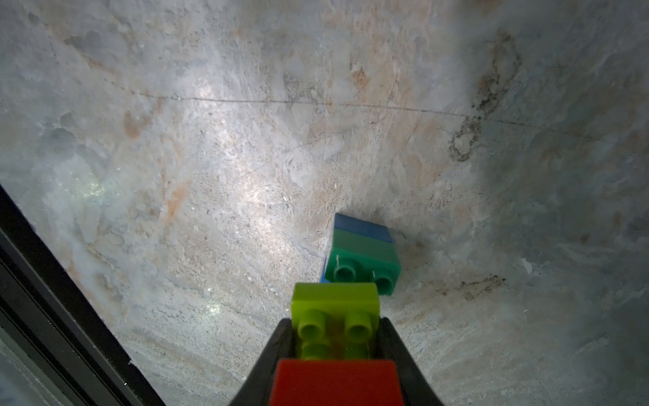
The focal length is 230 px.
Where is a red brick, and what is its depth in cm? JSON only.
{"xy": [335, 383], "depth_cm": 5.5}
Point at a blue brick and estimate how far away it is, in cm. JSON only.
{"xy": [363, 227], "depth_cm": 12.6}
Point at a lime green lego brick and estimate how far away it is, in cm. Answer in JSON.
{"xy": [335, 299], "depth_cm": 7.9}
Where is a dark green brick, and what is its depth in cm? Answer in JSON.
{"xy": [363, 258], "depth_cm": 10.5}
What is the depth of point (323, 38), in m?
0.104
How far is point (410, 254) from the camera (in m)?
0.139
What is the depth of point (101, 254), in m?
0.146
